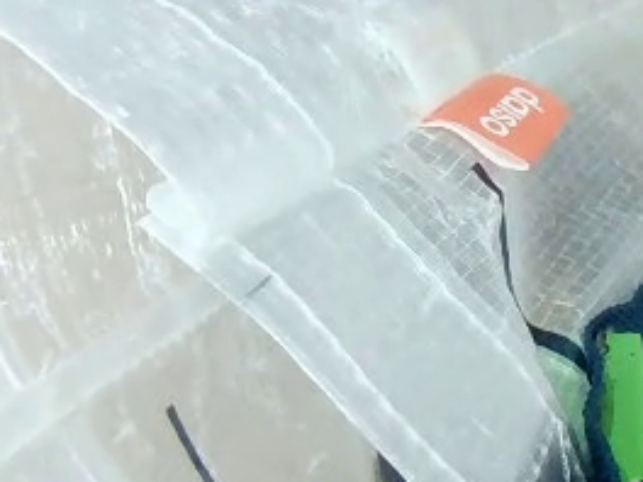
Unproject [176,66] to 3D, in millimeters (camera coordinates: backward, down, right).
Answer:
(-123, -24, -21)

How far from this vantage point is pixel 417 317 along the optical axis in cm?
11.2

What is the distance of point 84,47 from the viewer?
122 millimetres

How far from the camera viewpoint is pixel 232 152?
4.50 inches

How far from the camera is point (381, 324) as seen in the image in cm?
10.8

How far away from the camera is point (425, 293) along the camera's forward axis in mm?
116

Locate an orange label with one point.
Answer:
(500, 118)

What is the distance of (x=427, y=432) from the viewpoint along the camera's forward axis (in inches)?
4.08

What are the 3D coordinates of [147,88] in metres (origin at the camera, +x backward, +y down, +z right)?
(-0.118, -0.020, -0.024)

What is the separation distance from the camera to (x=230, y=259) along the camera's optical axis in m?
0.103

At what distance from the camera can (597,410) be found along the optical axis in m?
0.122
